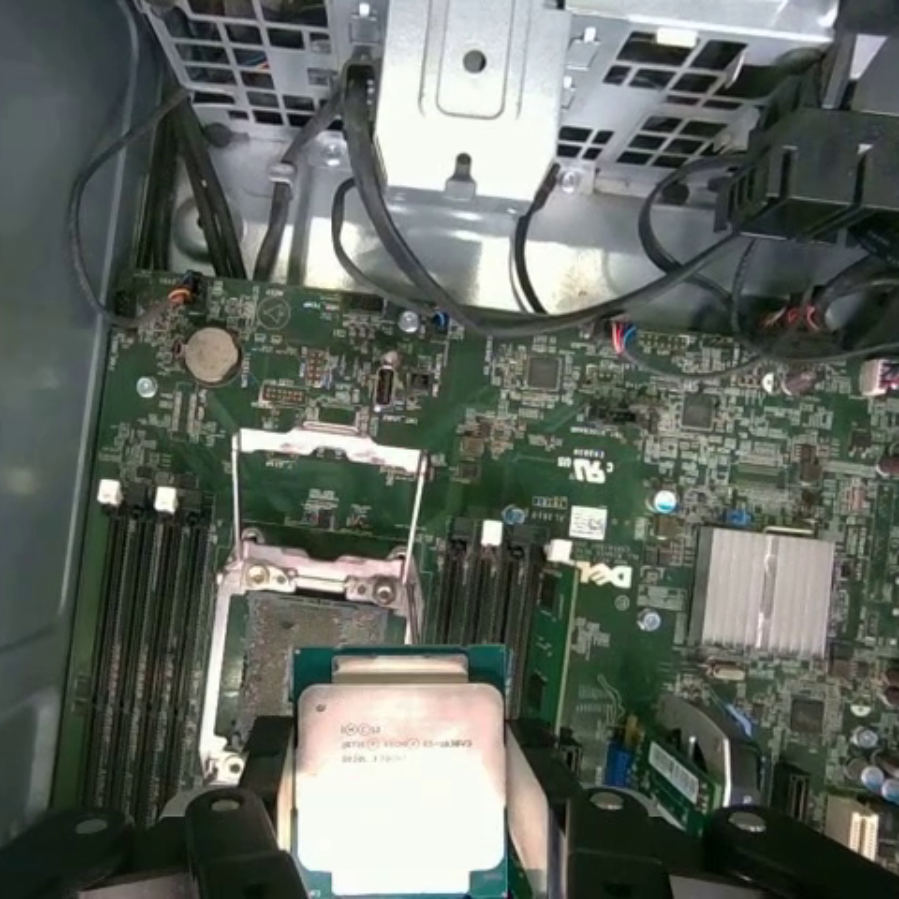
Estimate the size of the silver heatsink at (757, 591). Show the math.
True size ≈ 4.7 cm
Opposite edges: (696, 585), (830, 600)
Apparent size = √((830 − 696)² + (600 − 585)²) = 135 px
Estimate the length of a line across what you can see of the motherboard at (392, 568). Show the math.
True size ≈ 30.0 cm
Opposite edges: (85, 541), (898, 615)
Apparent size = √((898 − 85)² + (615 − 541)²) = 816 px
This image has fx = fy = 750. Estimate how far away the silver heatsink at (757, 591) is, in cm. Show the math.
Depth = focal length × true size / apparent size = 750 × 4.7 / 135 = 26.1 cm
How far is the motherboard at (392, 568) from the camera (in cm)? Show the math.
Depth = focal length × true size / apparent size = 750 × 30.0 / 816 = 27.6 cm
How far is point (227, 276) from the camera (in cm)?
28.9
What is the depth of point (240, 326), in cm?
27.8
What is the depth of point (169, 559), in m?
0.272
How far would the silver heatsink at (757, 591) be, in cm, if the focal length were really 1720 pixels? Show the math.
Depth = focal length × true size / apparent size = 1720 × 4.7 / 135 = 59.9 cm
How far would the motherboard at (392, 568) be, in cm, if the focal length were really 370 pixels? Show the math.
Depth = focal length × true size / apparent size = 370 × 30.0 / 816 = 13.6 cm
